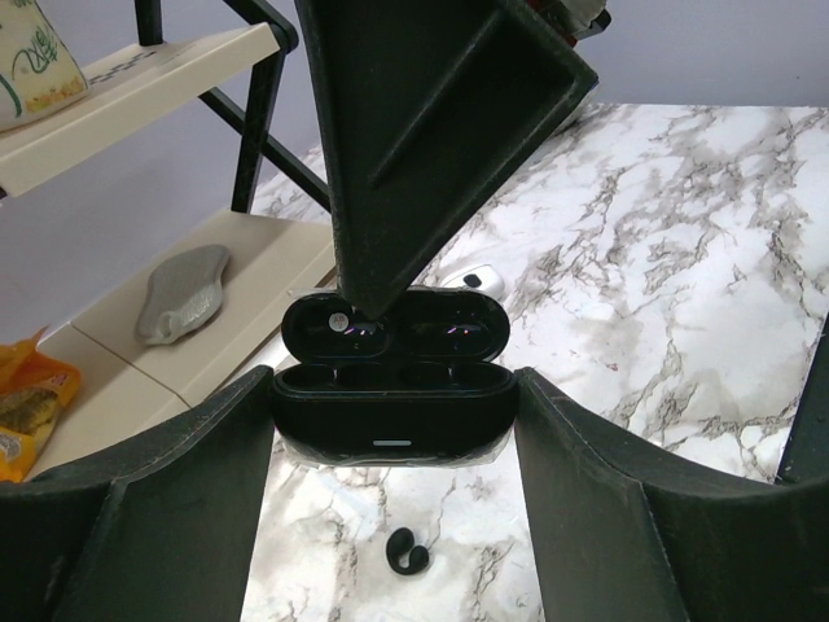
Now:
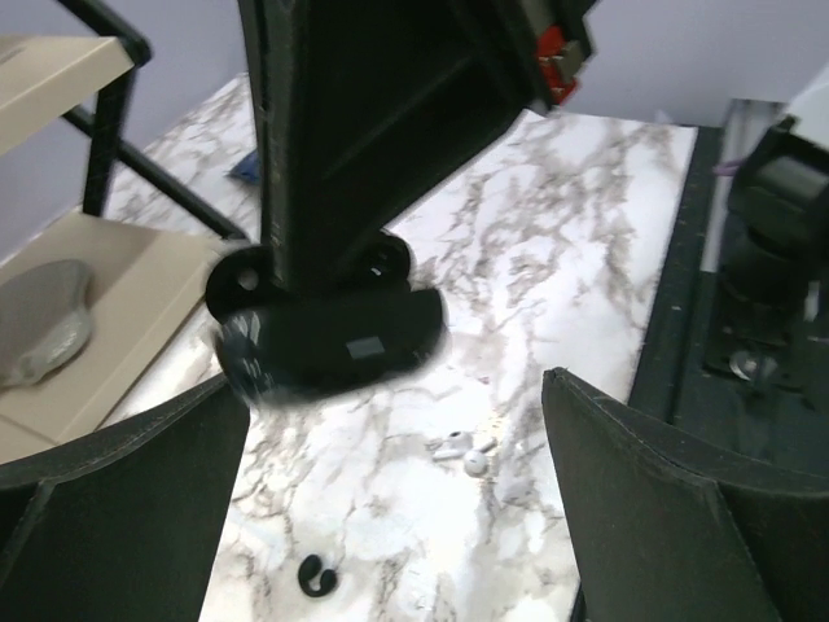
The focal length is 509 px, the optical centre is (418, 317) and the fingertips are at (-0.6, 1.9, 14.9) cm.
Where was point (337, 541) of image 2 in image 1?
[433, 519]
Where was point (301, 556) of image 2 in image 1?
[391, 529]
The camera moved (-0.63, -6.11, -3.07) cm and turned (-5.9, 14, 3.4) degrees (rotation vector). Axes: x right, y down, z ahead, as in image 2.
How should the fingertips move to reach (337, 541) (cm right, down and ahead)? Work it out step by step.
In image 1: (433, 519)
Lens distortion: small
With the camera's turn undone = (433, 519) rotated by (5.9, -14, -3.4) degrees = (319, 466)
Parallax in y = 466 − 541 = -75 px
Pixels from centre = 466 − 317 = 149 px
Depth = (focal length × move down − pixels from centre × move ahead) / parallax = (509 × (-6.11) − 149 × (-3.07)) / (-75) = (-3109.99 − (-457.43)) / (-75) = -2652.56 / (-75) = 35.4 cm
Right of the camera = (x − centre x) × depth / focal length = (337 − 418) × 35.4 / 509 = -5.6 cm
Down from the camera = (y − centre y) × depth / focal length = (541 − 317) × 35.4 / 509 = 15.6 cm
From the fingertips = (right, down, depth) − fingertips = (-5.6, 15.6, 35.4) − (-0.6, 1.9, 14.9) = (-5.0, 13.7, 20.5) cm
Is that point where the fingertips would close? no
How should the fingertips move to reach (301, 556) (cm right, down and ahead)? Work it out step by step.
In image 1: (391, 529)
Lens distortion: small
With the camera's turn undone = (391, 529) rotated by (5.9, -14, -3.4) degrees = (277, 482)
Parallax in y = 482 − 556 = -74 px
Pixels from centre = 482 − 317 = 165 px
Depth = (focal length × move down − pixels from centre × move ahead) / parallax = (509 × (-6.11) − 165 × (-3.07)) / (-74) = (-3109.99 − (-506.55)) / (-74) = -2603.44 / (-74) = 35.2 cm
Right of the camera ≈ -8.1 cm
Down from the camera ≈ 16.7 cm
From the fingertips = (right, down, depth) − fingertips = (-8.1, 16.7, 35.2) − (-0.6, 1.9, 14.9) = (-7.5, 14.8, 20.3) cm
Is that point where the fingertips would close? no
